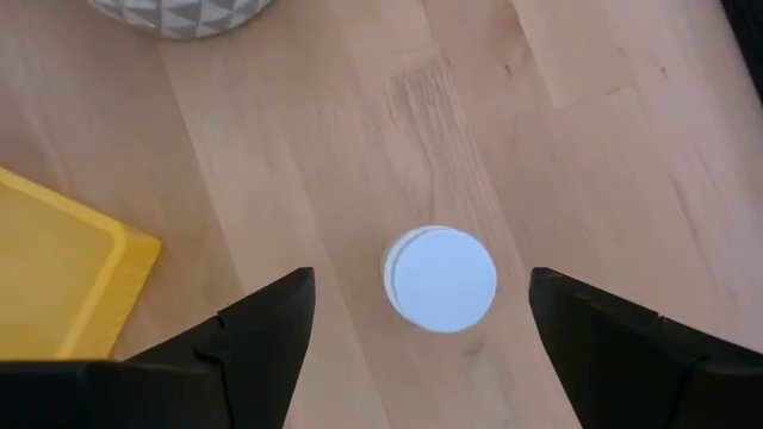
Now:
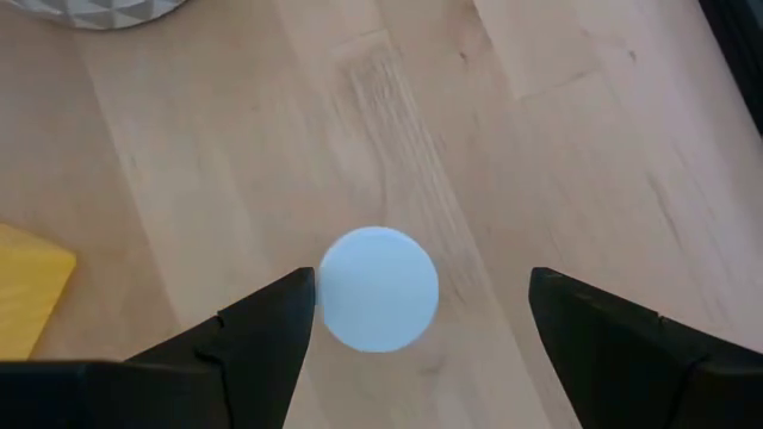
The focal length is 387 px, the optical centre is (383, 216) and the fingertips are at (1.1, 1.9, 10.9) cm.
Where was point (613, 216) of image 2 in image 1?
[639, 217]
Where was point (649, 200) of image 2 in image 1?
[671, 203]
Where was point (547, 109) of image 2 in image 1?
[583, 118]
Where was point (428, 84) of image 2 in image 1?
[475, 93]
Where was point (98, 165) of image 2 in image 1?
[178, 160]
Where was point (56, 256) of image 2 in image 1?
[143, 241]
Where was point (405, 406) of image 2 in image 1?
[448, 385]
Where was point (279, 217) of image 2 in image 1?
[337, 212]
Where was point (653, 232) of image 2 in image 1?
[675, 233]
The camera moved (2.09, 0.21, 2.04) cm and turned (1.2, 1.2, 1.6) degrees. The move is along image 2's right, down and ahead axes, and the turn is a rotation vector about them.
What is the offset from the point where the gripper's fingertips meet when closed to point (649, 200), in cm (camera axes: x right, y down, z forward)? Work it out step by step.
Match in image 1: (671, 203)
Lens distortion: small
Corrected for the turn = (671, 203) rotated by (-1.2, -1.2, -1.6) degrees = (658, 203)
Disparity in x = 658 - 649 = 9 px, too small to triangulate
Depth by eye ~ 18.9 cm
Right of the camera ~ 13.2 cm
Down from the camera ~ -0.8 cm
Offset = (right, down, depth) - fingertips = (13.2, -0.8, 18.9) - (1.1, 1.9, 10.9) = (12.1, -2.7, 8.0) cm
Between the fingers? no
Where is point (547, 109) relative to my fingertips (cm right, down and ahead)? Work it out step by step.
Match in image 1: (583, 118)
Lens distortion: small
Corrected for the turn = (583, 118) rotated by (-1.2, -1.2, -1.6) degrees = (569, 122)
Disparity in x = 569 - 547 = 22 px
Pixels from centre = 569 - 383 = 186 px
Depth = (focal length * move right - pixels from centre * move ahead) / disparity = (387 * 2.09 - 186 * 2.04) / 22 = (808.83 - 379.44) / 22 = 429.39 / 22 = 19.5 cm
Right of the camera ~ 8.4 cm
Down from the camera ~ -5.5 cm
Offset = (right, down, depth) - fingertips = (8.4, -5.5, 19.5) - (1.1, 1.9, 10.9) = (7.3, -7.4, 8.6) cm
Between the fingers? no
